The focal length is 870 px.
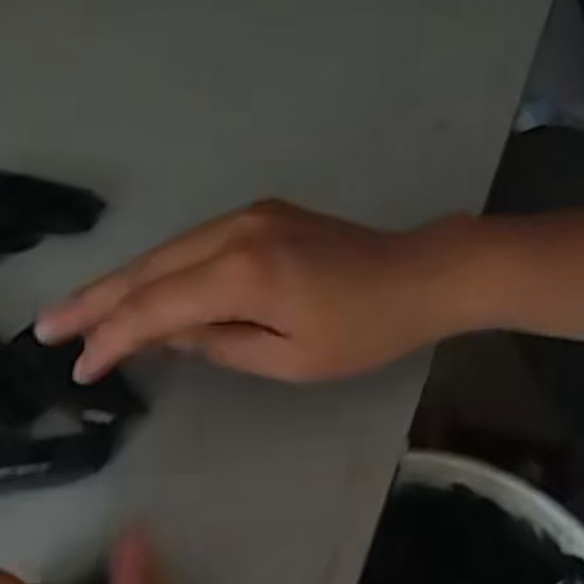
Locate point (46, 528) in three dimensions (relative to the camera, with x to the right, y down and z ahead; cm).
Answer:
(-8.7, 8.3, 33.6)

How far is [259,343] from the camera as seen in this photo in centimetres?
32.4

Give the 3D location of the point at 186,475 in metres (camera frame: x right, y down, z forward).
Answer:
(-0.039, 0.068, 0.344)

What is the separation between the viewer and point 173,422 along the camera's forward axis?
0.356 meters

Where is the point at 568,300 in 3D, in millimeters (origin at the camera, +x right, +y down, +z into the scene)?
(110, 4, 339)

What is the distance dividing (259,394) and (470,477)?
266 millimetres

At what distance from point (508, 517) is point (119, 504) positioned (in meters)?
0.317

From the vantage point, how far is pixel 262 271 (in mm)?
307

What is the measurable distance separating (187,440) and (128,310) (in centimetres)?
6.3

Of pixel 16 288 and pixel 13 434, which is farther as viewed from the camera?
pixel 16 288

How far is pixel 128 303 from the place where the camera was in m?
0.326

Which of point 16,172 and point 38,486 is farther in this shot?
point 16,172

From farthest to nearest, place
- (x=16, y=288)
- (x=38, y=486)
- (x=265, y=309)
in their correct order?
(x=16, y=288), (x=38, y=486), (x=265, y=309)

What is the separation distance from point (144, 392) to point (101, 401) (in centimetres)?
1.7

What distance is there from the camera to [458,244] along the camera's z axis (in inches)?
13.14

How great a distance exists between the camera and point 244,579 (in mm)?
329

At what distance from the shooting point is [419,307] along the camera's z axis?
31.9 cm

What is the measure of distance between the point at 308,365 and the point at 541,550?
0.305 m

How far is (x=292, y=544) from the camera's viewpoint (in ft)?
1.087

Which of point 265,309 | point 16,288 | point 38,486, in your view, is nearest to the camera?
point 265,309

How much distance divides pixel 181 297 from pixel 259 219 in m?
0.039

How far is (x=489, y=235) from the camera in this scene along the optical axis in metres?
0.342
